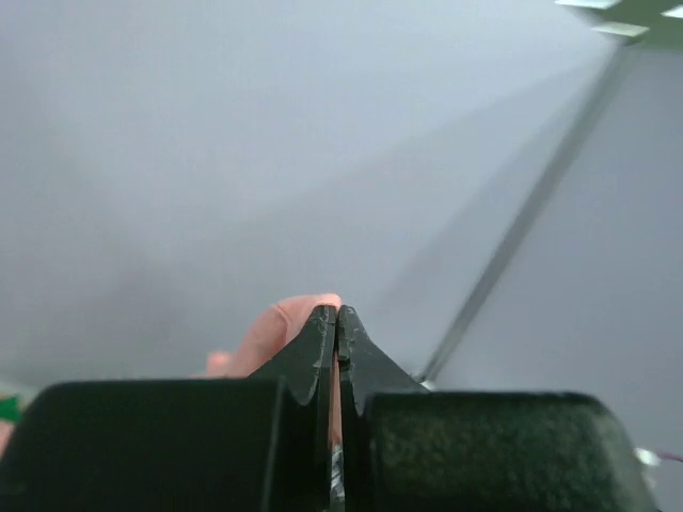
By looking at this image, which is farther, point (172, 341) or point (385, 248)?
point (385, 248)

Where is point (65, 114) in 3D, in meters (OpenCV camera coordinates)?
(-0.329, -0.172, 0.488)

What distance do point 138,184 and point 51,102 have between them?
134 millimetres

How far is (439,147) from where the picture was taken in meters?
0.77

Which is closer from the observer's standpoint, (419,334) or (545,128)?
(545,128)

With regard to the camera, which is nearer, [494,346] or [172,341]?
[172,341]

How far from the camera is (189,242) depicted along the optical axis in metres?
0.66

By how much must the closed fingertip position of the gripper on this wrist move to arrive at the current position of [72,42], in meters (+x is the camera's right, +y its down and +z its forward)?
(-0.296, -0.259, 0.303)

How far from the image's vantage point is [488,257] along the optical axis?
1054mm

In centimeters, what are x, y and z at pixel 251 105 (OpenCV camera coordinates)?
(-12.7, -21.5, 57.5)

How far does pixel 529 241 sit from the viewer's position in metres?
0.98

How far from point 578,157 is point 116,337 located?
38.50 inches

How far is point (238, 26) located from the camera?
20.17 inches

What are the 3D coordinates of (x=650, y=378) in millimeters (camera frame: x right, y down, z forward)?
(572, 220, 765)

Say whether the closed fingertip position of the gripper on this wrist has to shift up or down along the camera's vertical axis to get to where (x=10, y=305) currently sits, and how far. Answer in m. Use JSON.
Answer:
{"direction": "down", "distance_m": 0.047}

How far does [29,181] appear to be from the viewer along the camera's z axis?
0.51 meters

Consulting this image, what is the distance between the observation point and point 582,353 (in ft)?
2.85

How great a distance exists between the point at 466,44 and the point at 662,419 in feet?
2.45

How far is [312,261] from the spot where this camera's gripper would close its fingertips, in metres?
0.66

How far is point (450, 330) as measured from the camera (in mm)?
1159

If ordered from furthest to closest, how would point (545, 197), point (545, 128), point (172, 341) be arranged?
1. point (545, 197)
2. point (545, 128)
3. point (172, 341)

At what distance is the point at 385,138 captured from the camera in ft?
2.31

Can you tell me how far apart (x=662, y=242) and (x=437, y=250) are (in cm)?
41.9

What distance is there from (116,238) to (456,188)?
0.62 metres

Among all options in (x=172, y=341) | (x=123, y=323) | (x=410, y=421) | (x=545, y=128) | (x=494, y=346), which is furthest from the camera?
(x=494, y=346)

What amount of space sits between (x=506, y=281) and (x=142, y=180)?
2.737ft

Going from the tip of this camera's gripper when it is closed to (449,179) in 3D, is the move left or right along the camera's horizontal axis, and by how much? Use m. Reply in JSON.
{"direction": "right", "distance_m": 0.214}
